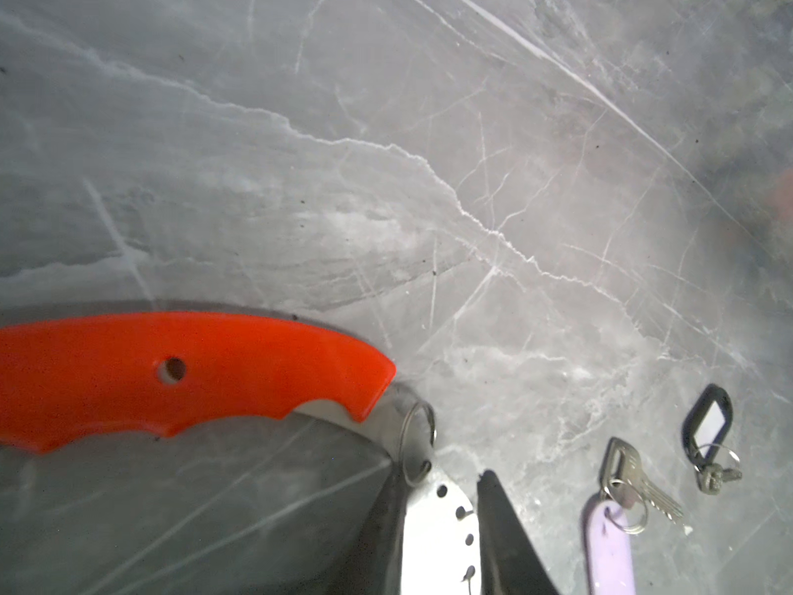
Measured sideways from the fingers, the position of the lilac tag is 6.8 cm right.
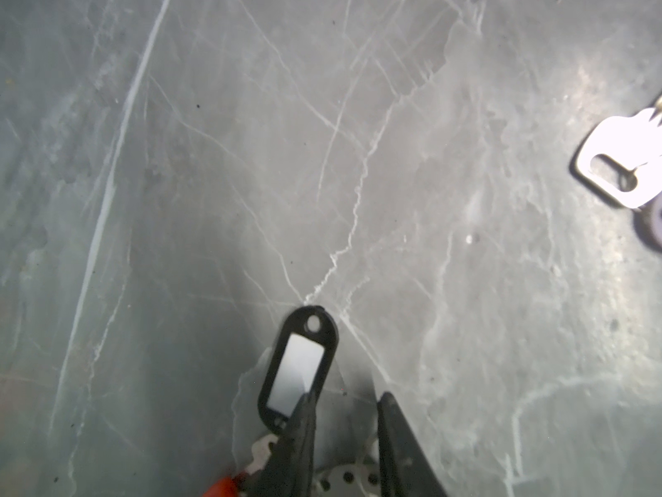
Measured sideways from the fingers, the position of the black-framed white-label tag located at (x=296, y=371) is 1.9 cm left.
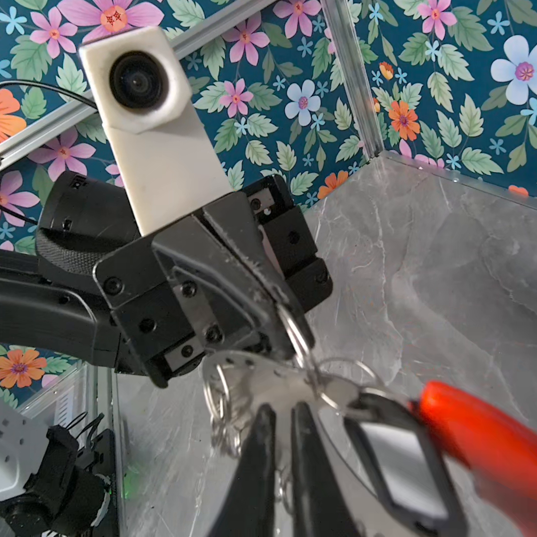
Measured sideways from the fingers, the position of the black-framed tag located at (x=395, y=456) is 3.1 cm right.
